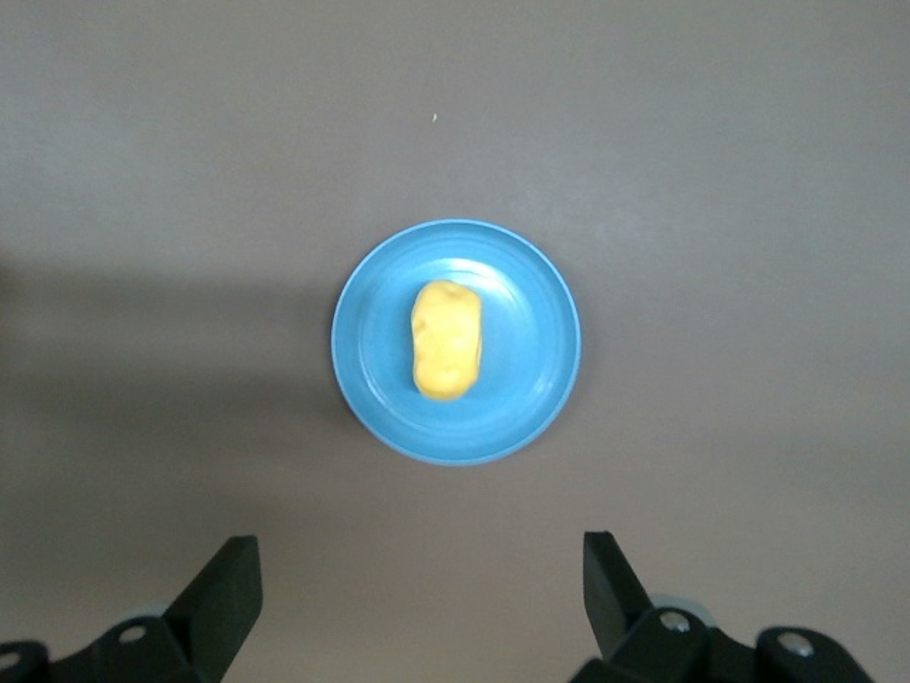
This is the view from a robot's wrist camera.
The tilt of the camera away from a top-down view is 9°.
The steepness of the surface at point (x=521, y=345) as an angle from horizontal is 5°.
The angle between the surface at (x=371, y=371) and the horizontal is 18°.
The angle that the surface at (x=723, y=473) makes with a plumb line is 90°.
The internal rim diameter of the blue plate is 7 inches.
